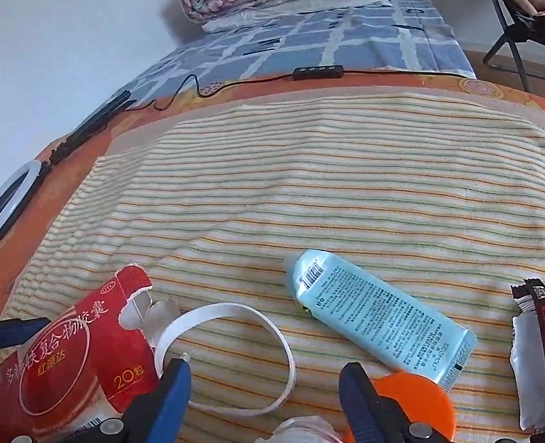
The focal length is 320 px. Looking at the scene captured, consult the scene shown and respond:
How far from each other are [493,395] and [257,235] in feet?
0.54

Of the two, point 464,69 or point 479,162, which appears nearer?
point 479,162

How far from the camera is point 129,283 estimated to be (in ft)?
0.59

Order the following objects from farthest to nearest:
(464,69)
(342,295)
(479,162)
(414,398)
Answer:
(464,69)
(479,162)
(342,295)
(414,398)

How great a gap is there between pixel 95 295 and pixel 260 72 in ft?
1.64

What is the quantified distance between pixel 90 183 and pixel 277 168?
253 mm

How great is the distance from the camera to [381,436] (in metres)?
0.07

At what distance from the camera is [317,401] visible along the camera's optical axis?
12.8cm

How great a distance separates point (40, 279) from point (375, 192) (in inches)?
12.24

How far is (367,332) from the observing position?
136 millimetres

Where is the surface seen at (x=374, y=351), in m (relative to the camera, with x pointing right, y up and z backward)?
(0.047, -0.057, -0.132)

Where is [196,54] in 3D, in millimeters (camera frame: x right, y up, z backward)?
(-209, 489, -823)

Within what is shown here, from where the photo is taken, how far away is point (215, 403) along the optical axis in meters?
0.14

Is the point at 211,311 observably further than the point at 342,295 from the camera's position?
Yes

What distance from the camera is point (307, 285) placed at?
0.16m

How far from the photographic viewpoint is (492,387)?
10.8 centimetres

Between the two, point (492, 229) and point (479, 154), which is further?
point (479, 154)

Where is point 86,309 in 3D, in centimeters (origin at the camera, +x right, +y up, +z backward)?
(-11.2, -4.9, -16.5)

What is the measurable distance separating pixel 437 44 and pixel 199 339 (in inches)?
24.61

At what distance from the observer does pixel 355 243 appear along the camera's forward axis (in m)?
0.18

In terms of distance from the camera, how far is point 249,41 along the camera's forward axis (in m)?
0.78

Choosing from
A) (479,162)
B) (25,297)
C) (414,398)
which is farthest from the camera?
(25,297)

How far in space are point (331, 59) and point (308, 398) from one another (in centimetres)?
53.5
